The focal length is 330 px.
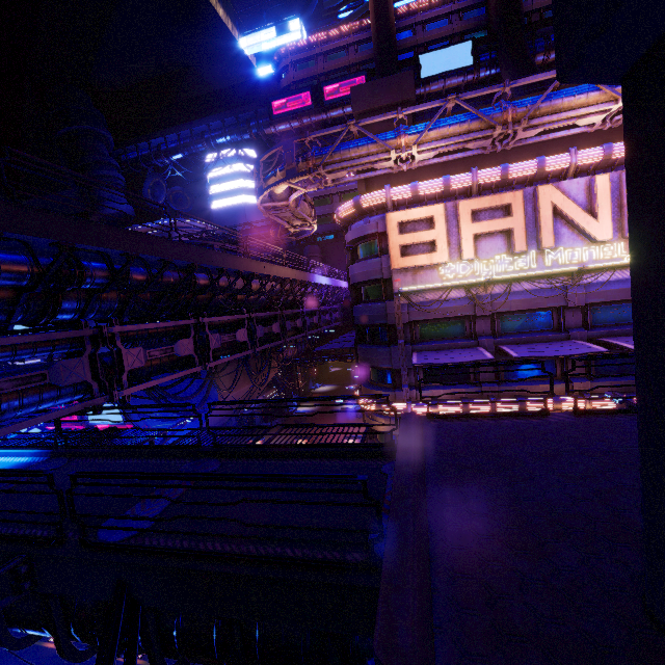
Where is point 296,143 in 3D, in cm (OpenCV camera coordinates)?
(-582, -3061, 5397)

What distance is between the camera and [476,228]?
1873 centimetres

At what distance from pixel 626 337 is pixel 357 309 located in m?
15.4

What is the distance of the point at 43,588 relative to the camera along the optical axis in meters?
5.41

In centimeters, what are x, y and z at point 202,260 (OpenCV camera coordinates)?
(-517, -286, 1318)

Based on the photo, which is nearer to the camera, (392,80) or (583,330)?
(583,330)

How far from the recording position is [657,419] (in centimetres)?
251

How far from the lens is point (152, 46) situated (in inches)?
2418

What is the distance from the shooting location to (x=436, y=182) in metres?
19.8

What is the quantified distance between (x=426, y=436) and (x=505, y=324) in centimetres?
1699

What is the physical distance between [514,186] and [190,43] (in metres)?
73.1

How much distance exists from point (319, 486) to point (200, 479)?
9.09 ft

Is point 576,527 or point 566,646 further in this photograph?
point 576,527

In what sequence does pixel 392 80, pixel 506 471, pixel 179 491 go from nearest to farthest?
pixel 506 471, pixel 179 491, pixel 392 80

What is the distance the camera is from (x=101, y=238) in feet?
29.4

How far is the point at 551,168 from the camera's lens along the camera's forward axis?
728 inches

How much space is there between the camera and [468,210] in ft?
61.5

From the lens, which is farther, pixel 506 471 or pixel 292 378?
pixel 292 378

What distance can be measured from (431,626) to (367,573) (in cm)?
144

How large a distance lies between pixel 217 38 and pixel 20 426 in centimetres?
8754

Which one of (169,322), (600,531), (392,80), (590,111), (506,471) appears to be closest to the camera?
(600,531)

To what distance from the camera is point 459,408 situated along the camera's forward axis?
20797 mm

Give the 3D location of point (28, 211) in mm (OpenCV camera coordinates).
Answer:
(-6673, -2658, 7301)
